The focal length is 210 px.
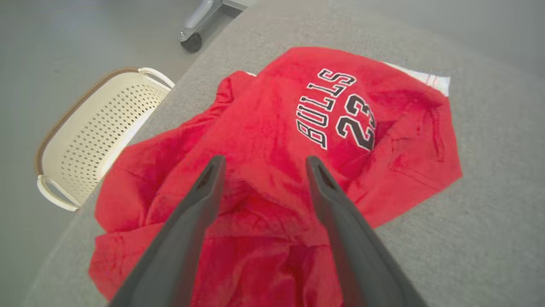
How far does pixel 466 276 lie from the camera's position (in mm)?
131

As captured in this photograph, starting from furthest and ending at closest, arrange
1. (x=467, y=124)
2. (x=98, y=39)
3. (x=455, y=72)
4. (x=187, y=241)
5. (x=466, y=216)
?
(x=98, y=39)
(x=455, y=72)
(x=467, y=124)
(x=466, y=216)
(x=187, y=241)

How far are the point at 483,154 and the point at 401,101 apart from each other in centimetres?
8.1

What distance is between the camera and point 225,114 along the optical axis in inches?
5.99

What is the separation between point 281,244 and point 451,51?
0.901ft

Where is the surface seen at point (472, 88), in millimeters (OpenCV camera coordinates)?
(198, -58, 196)

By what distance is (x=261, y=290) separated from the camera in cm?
11.8

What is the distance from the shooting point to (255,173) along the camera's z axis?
123 millimetres

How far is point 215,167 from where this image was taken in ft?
0.30

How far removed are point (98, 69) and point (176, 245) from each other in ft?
3.49

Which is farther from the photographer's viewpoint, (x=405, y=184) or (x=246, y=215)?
(x=405, y=184)

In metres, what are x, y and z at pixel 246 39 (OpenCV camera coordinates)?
(-0.028, -0.125, 0.238)

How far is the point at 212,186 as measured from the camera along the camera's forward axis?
0.266 ft

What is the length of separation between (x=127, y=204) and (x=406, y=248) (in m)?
0.18

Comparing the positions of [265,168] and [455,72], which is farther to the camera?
[455,72]

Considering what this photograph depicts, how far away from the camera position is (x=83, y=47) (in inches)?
34.08

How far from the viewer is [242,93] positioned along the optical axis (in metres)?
0.16

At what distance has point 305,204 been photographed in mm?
122

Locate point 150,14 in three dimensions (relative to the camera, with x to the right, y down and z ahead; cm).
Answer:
(-53.6, -59.4, 90.0)

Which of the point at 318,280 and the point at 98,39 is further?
the point at 98,39

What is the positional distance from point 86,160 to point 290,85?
0.58 metres

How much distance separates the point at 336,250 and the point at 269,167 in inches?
2.64

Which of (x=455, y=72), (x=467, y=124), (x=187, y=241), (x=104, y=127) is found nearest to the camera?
(x=187, y=241)
